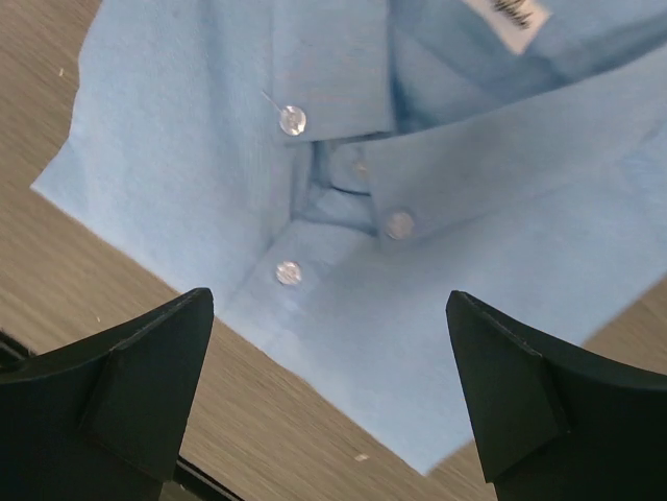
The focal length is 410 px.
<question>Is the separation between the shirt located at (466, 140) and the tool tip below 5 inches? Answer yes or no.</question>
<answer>yes</answer>
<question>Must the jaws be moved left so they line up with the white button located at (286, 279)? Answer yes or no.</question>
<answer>yes</answer>
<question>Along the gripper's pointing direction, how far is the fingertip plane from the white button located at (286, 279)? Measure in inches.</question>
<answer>1.2</answer>
